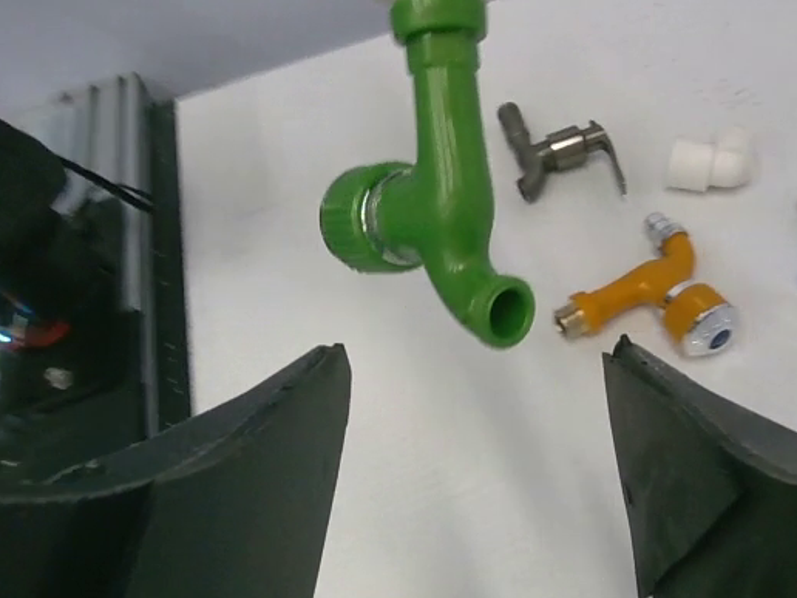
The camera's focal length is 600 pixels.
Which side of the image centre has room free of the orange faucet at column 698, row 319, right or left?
Left.
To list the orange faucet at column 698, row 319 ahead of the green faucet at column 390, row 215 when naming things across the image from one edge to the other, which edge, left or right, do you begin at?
Right.
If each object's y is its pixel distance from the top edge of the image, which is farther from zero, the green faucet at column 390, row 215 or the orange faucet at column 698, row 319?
The orange faucet.
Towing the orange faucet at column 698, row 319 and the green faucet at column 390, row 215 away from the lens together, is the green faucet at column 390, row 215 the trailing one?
Yes.
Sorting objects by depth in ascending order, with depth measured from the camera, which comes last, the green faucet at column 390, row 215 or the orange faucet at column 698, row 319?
The orange faucet.
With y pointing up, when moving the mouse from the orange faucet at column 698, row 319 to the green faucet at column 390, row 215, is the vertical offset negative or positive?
Positive.
